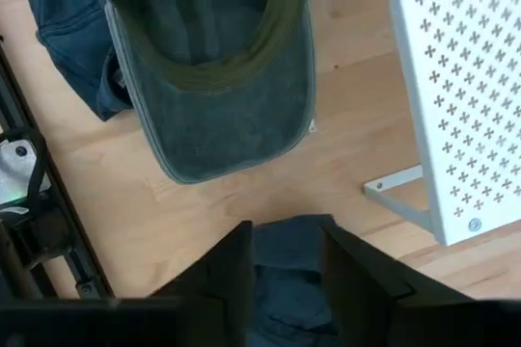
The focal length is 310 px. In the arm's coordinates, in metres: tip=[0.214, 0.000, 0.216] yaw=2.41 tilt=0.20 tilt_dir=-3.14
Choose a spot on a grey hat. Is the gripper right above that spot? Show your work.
Grey hat: at (217, 58)
Going straight down, the gripper lands at: (238, 158)
Gap right in the picture ≈ -0.014 m
Gap up in the picture ≈ 0.086 m
Picture right, in the arm's axes = (cos(yaw), sin(yaw)) = (cos(2.41), sin(2.41)) = (-0.744, 0.668)
Picture up, in the arm's axes = (-sin(yaw), cos(yaw)) = (-0.668, -0.744)
Move = gap right × picture right + gap up × picture up = -0.014 × (-0.744, 0.668) + 0.086 × (-0.668, -0.744) = (-0.047, -0.073) m
New position = tip + move = (0.214, 0.000) + (-0.047, -0.073) = (0.167, -0.073) m
Length of the move = √((-0.047)² + (-0.073)²) = 0.087 m
Lined up (within 0.02 m)? 0.087 ≥ 0.02, so no
